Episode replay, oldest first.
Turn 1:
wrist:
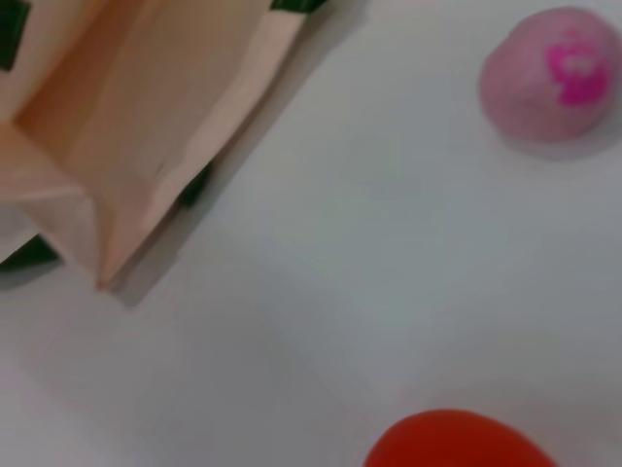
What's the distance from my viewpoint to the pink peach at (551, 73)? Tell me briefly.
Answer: The pink peach at (551, 73) sits 26.8 cm from the camera.
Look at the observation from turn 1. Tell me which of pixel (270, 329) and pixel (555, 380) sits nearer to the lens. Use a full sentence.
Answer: Of the two, pixel (270, 329) and pixel (555, 380), the one nearest the camera is pixel (555, 380).
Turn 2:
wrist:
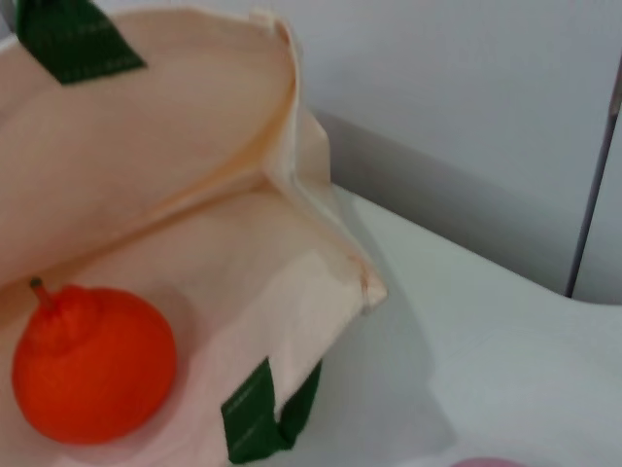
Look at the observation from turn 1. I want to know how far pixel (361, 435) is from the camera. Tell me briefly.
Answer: The camera sees pixel (361, 435) at a depth of 27.5 cm.
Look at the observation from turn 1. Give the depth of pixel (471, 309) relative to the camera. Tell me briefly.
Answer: Looking through the camera, pixel (471, 309) is about 28.1 cm away.
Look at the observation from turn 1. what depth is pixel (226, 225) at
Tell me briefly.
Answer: The photo places pixel (226, 225) at a depth of 35.8 cm.
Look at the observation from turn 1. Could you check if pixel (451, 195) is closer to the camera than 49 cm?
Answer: Yes.
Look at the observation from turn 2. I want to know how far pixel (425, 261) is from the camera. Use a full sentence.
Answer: The distance from the camera to pixel (425, 261) comes out to 38.2 cm.
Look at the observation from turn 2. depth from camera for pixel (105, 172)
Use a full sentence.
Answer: The estimated depth of pixel (105, 172) from the camera is 32.9 cm.
